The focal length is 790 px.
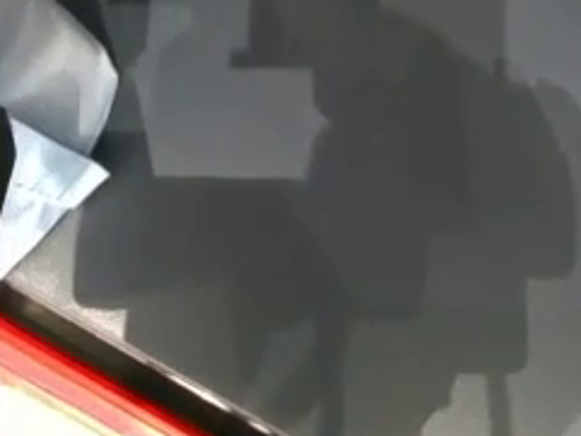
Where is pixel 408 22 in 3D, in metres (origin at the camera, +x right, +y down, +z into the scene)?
(0.030, -0.050, 0.201)

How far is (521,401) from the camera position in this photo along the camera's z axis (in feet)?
0.644

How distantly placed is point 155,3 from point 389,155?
0.233 ft

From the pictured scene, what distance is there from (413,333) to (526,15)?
86 millimetres

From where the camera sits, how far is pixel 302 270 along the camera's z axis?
0.195 m

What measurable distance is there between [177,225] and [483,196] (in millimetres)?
76

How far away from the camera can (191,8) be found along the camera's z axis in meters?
0.198

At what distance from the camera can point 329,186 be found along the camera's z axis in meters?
0.197

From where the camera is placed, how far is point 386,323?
196 millimetres

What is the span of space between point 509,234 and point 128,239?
0.309ft

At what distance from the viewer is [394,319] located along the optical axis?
0.642ft

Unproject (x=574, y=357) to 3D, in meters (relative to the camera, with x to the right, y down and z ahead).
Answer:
(0.069, 0.034, 0.198)

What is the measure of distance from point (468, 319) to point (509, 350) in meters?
0.012

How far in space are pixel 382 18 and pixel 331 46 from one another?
0.050ft

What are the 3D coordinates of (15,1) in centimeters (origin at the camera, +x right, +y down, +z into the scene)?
(-4.4, -3.5, 12.1)

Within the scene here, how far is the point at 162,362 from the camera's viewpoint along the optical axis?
0.629 feet

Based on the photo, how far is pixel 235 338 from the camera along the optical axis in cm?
19.3

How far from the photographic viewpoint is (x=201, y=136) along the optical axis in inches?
7.72
